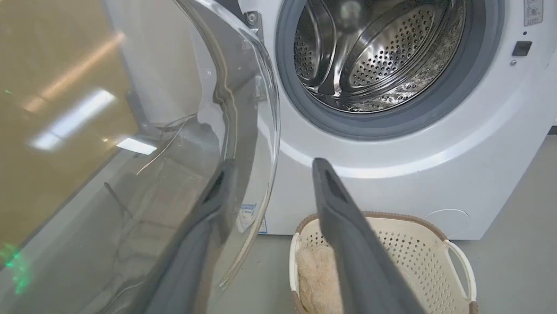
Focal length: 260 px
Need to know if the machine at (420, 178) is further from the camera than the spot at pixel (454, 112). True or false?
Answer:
True.
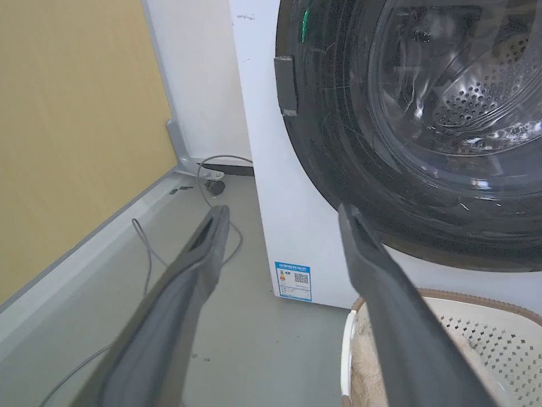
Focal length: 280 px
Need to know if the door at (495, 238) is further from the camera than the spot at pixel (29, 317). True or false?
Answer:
False.
